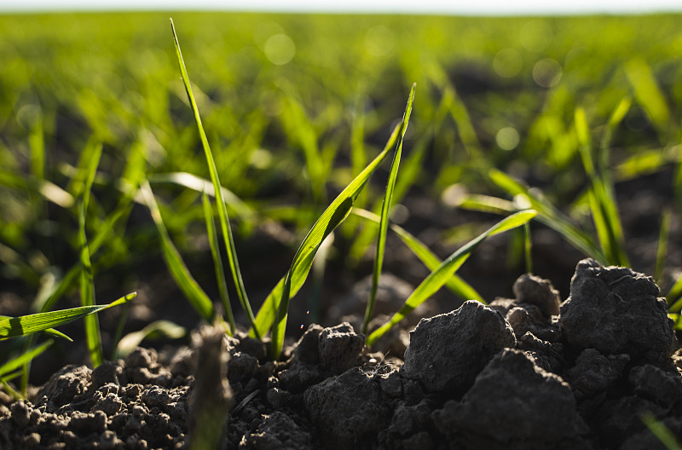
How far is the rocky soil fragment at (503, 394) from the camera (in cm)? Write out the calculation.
Edge pixels: (434, 424), (586, 424)
True span ≈ 5.2 cm
Apparent span = 586 − 434 = 152 px
Focal length ≈ 730 px
Distance = focal length × true span / apparent span = 730 × 5.2 / 152 = 25.0 cm
